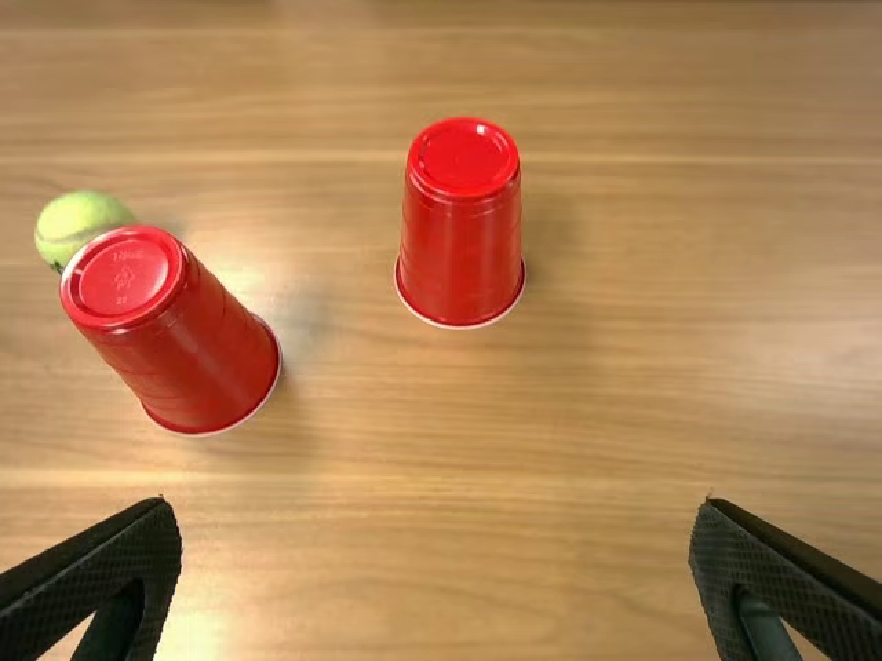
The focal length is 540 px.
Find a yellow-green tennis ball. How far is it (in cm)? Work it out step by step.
Pixel: (75, 216)
Endpoints: (38, 248), (113, 198)
Size in pixels = √((113 - 38)² + (248 - 198)²) = 90 px
True size ≈ 5.8 cm
Depth = focal length × true size / size in pixels = 540 × 5.8 / 90 = 34.8 cm
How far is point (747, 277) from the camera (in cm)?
38.9
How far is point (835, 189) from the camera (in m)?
0.425
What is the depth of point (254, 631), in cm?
29.0
